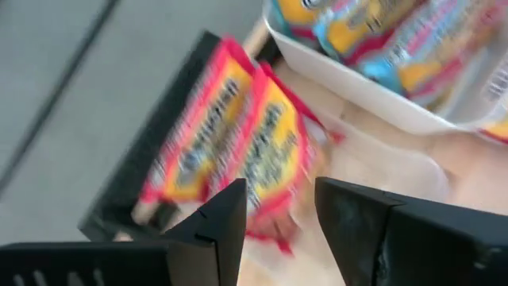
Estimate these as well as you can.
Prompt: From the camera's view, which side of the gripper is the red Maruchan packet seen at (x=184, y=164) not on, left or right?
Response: right

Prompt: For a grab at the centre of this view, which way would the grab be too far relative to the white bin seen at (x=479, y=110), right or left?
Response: left

